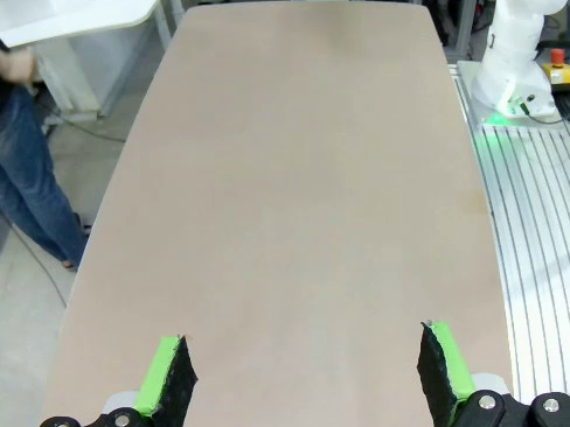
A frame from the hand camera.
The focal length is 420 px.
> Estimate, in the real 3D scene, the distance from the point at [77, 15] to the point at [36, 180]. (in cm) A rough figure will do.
About 52 centimetres
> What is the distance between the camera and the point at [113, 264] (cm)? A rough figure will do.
About 58 centimetres
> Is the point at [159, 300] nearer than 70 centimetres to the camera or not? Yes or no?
Yes
